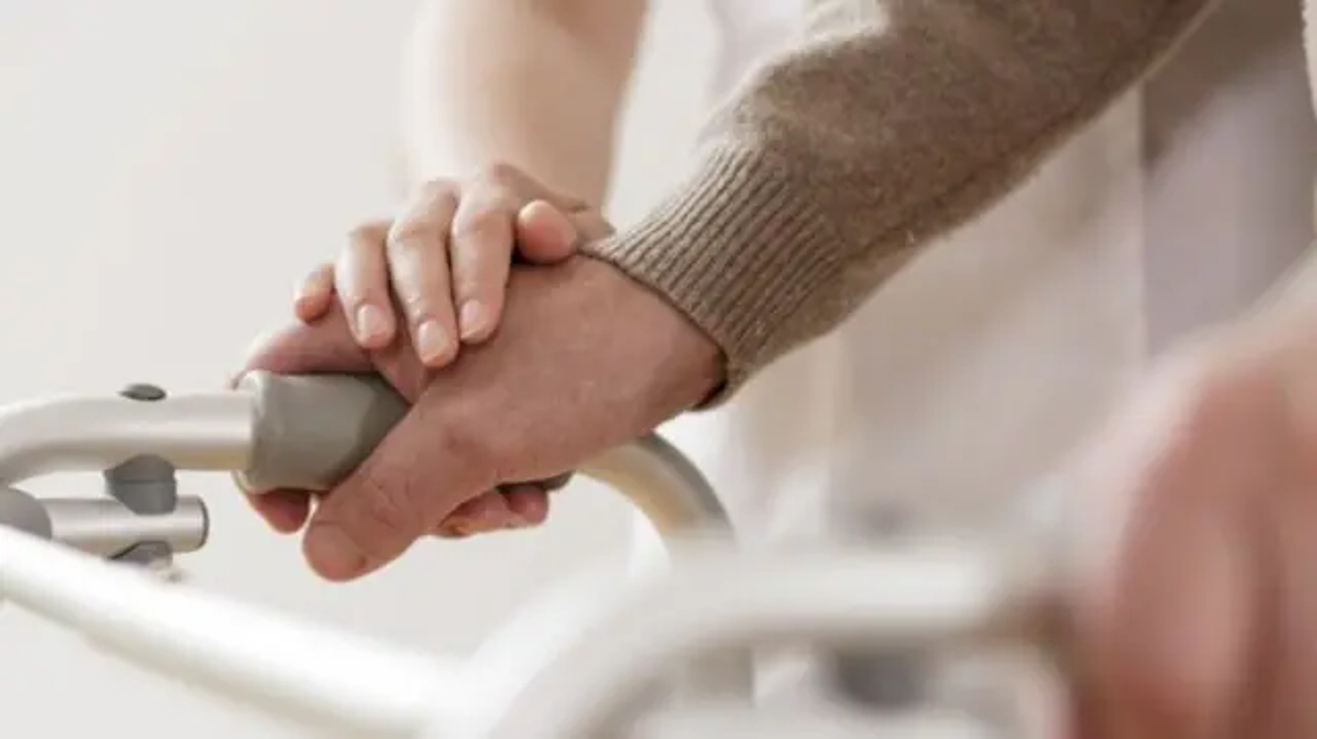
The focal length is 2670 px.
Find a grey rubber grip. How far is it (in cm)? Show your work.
Location: (319, 429)
Edge pixels: (254, 429), (571, 474)
Apparent size = √((571 − 254)² + (474 − 429)²) = 320 px
Actual size ≈ 11.5 cm
Depth = focal length × actual size / apparent size = 2670 × 11.5 / 320 = 96.0 cm
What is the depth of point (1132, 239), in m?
1.213
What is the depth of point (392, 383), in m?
0.989
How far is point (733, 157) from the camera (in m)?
1.027
